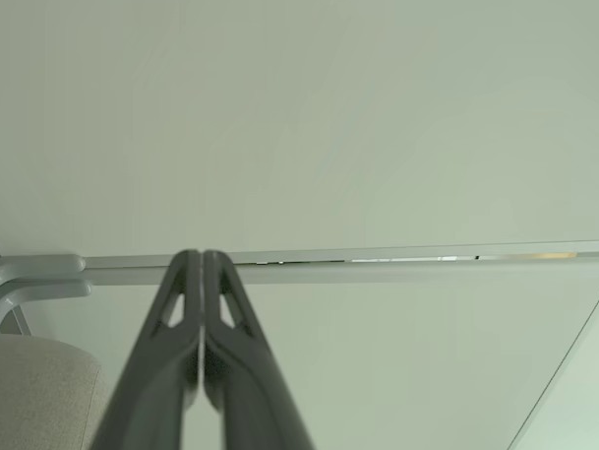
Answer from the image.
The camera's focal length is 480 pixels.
Along the viewing direction, how far away is the spot at pixel (30, 292)?
A) 0.56 meters
B) 0.85 meters
B
Estimate the distance between the camera and the spot at pixel (128, 43).
A) 0.63 meters
B) 0.98 meters
C) 1.51 meters
A
distance from the spot at pixel (472, 331) to the spot at pixel (400, 34)?
A) 1.39 meters
B) 0.64 meters
B
How far does the spot at pixel (458, 202) lie from the point of view of this shot?
A) 0.45 meters
B) 0.87 meters
B
Under 0.51 meters from the camera, the spot at pixel (400, 34)?
A) No
B) Yes
A
